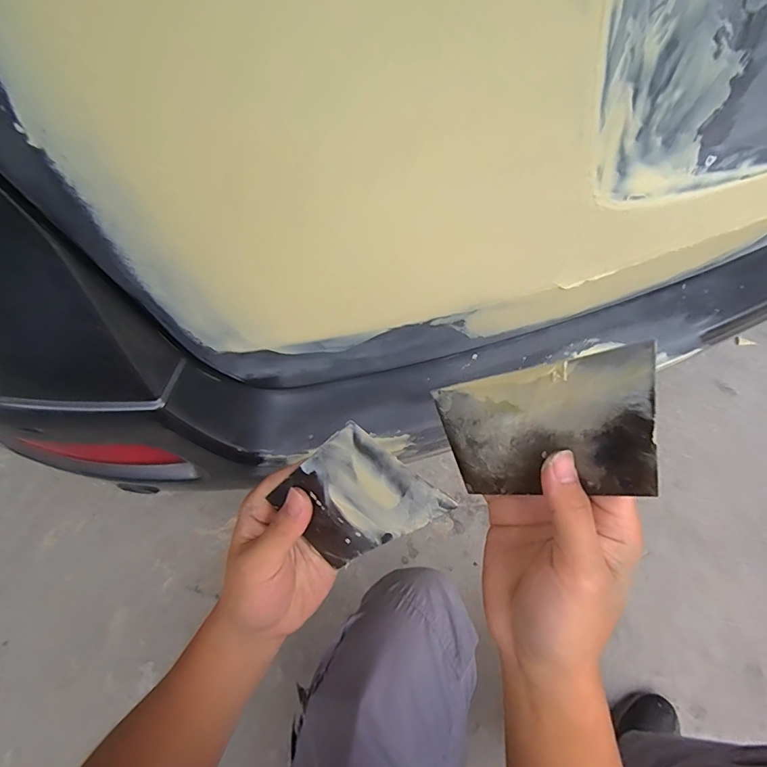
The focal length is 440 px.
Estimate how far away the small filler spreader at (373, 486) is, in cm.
26.6
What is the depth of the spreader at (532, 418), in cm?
24.7
